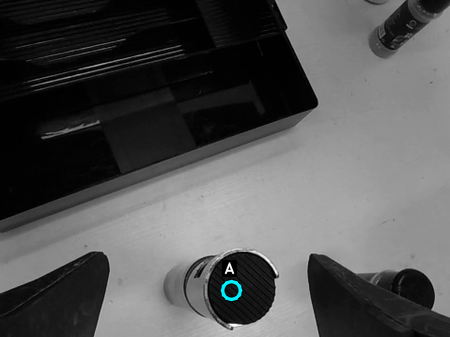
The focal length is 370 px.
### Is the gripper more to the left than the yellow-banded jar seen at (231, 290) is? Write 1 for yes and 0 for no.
1

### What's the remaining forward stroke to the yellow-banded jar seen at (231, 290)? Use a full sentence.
The fingertips would draw level with the yellow-banded jar seen at (231, 290) after a forward move of 1.1 cm.

